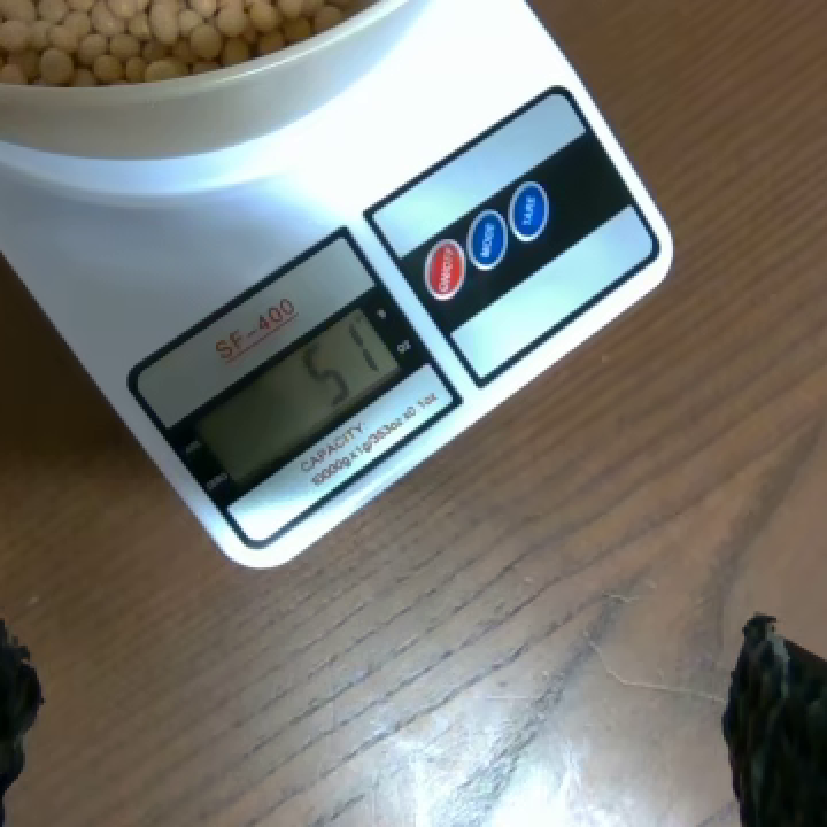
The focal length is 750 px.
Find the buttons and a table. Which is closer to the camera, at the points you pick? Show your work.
Buttons: at (485, 237), depth ≈ 20.3 cm
Table: at (795, 462), depth ≈ 23.0 cm
Compare the depths: 20.3 < 23.0
Answer: buttons
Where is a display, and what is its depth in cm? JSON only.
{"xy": [315, 398], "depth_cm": 19.3}
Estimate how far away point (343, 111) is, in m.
0.194
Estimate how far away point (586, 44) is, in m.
0.231
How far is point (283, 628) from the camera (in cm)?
20.3
